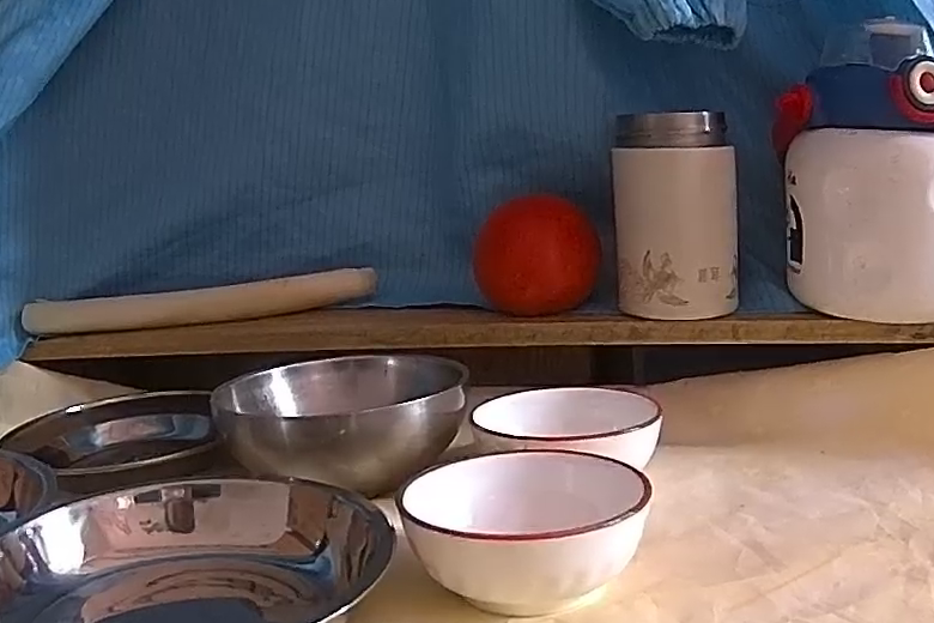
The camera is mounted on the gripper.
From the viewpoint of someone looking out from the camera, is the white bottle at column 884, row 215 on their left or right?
right

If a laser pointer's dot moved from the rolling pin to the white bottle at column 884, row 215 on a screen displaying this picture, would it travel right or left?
right

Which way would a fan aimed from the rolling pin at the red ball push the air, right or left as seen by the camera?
right

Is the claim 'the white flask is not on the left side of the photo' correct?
yes

